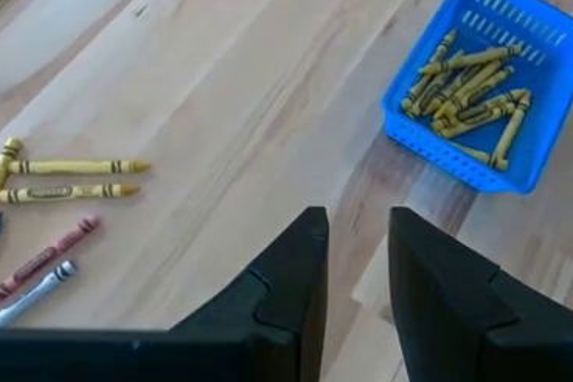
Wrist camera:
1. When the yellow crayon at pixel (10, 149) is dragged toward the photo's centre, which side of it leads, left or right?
right
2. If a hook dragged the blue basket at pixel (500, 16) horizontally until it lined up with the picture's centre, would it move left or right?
left
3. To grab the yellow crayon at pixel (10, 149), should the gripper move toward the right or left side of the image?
left
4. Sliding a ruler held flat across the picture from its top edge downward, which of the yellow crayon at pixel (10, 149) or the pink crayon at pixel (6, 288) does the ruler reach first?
the yellow crayon
